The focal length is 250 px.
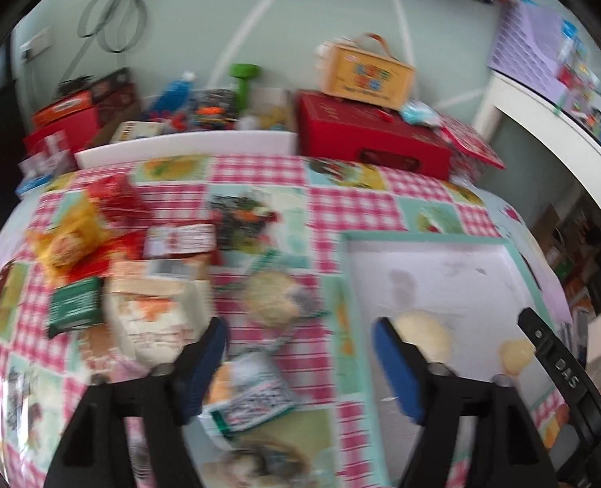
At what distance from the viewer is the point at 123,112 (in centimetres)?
42.9

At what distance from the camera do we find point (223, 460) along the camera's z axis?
119 mm

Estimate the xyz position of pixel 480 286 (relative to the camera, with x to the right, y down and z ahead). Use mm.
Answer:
(232, 51, 250)

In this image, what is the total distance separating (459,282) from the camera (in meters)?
0.25

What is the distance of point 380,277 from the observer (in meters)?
0.24

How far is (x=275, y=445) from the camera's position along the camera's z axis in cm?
13.4

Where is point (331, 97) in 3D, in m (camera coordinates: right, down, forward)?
(0.077, -0.366, 0.529)

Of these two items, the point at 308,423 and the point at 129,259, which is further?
the point at 129,259

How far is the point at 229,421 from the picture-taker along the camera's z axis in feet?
0.40

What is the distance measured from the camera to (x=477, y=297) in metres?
0.24

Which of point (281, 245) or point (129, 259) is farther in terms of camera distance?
point (281, 245)

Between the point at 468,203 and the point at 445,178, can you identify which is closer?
the point at 468,203

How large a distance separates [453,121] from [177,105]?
732 mm

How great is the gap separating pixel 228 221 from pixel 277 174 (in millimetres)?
98

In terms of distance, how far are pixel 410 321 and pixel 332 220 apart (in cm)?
15.1

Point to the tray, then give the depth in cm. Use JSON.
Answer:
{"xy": [428, 236], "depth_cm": 26.0}

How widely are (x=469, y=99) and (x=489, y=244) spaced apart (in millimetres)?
620

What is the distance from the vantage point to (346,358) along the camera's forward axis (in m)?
0.19
